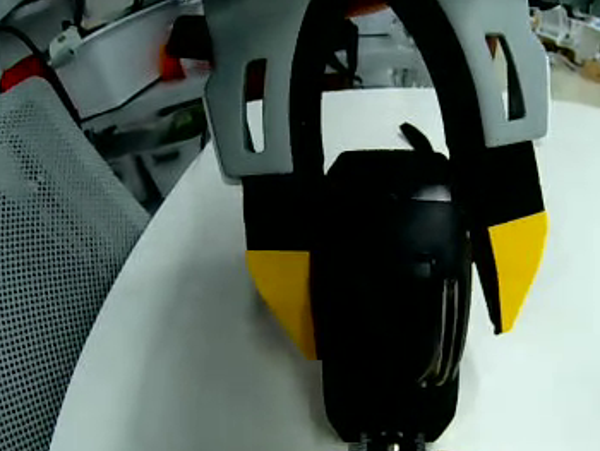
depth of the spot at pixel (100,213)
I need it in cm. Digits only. 26.3
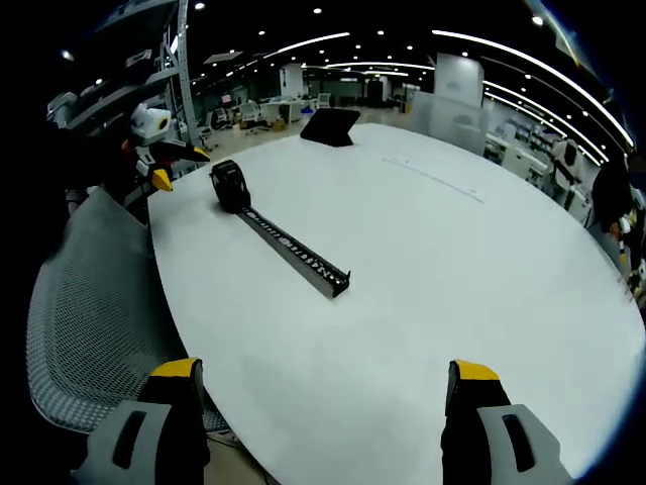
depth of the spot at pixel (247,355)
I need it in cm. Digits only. 17.4
